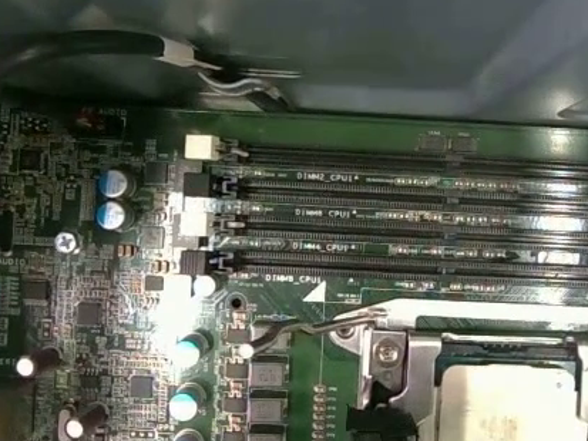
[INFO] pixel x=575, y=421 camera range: 6.1 inches
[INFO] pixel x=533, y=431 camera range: 6.1 inches
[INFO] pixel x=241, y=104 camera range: 6.5 inches
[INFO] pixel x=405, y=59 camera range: 4.8 inches
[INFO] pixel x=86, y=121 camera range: 6.2 inches
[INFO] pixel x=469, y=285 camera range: 6.4 inches
